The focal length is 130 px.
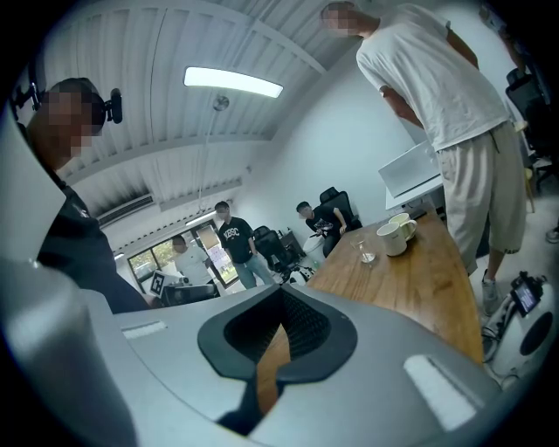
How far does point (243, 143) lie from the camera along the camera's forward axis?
2299 millimetres

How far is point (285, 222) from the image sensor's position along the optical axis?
3.34m

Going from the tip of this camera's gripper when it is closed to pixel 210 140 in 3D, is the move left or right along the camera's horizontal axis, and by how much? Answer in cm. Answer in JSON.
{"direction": "left", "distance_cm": 115.2}

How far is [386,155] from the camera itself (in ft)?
4.59

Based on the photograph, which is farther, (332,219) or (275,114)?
(275,114)

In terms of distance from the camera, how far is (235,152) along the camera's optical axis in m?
2.68

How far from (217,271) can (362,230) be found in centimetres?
501.2

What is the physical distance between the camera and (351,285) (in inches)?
15.94

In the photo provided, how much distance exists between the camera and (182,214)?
3777 millimetres

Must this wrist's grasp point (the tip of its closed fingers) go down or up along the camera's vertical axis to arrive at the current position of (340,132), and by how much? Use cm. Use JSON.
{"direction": "up", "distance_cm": 138.9}

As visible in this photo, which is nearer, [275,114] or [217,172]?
[275,114]

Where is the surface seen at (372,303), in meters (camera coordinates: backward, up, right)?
(-0.279, -0.230, 0.252)

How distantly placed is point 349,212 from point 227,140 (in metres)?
2.35

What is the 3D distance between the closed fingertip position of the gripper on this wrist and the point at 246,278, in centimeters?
195.7

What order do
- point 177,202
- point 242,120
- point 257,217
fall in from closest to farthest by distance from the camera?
point 242,120
point 177,202
point 257,217

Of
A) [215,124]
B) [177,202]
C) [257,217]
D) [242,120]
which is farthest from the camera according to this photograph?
[257,217]

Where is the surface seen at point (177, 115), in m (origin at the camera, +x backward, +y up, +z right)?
(-1.171, 1.355, -1.339)

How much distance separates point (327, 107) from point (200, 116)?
1911mm

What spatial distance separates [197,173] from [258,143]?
149.3 cm

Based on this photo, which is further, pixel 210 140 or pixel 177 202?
pixel 177 202

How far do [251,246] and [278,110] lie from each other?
8.224ft

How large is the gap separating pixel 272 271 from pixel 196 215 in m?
3.49

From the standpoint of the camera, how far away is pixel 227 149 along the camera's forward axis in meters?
2.44

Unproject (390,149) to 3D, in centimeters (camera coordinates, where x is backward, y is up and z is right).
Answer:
(-132.7, 93.7, 148.2)

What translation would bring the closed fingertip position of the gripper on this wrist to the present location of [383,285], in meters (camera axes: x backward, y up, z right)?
(-0.203, -0.144, 0.314)

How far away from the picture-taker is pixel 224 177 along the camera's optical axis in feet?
11.16

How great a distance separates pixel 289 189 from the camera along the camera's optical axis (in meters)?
2.83
